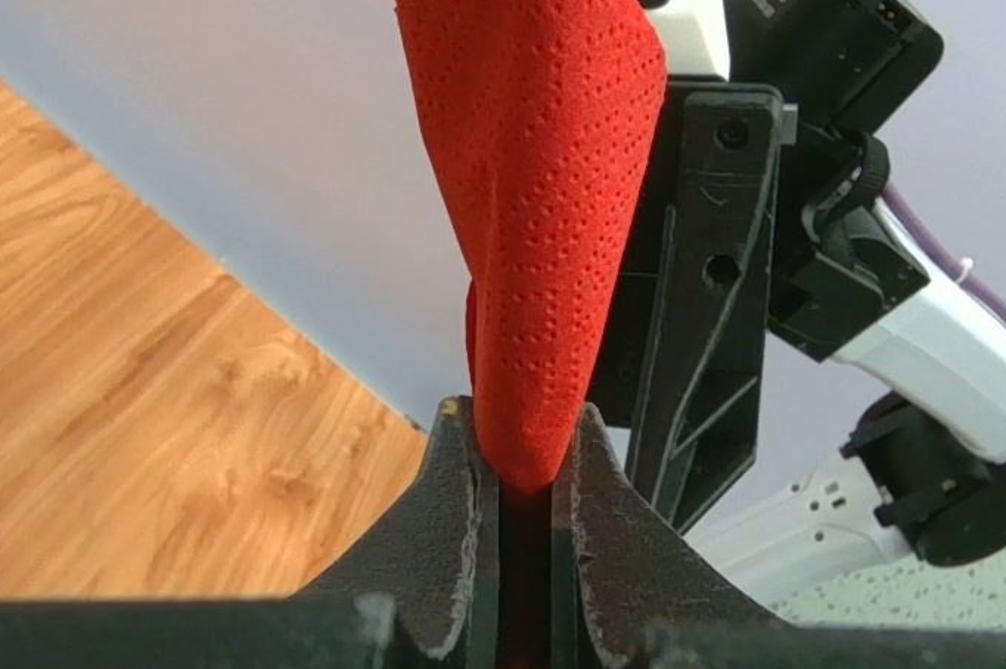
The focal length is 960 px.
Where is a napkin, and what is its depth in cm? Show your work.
Position in the image: (530, 97)
Edges: (422, 137), (663, 88)
Apparent size = √((663 - 422)² + (137 - 88)²) = 246 px
Physical size ≈ 3.0 cm
Depth = focal length · physical size / apparent size = 960 · 3.0 / 246 = 11.7 cm
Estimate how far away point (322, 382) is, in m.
0.816
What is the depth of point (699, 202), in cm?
23.1
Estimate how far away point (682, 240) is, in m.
0.231
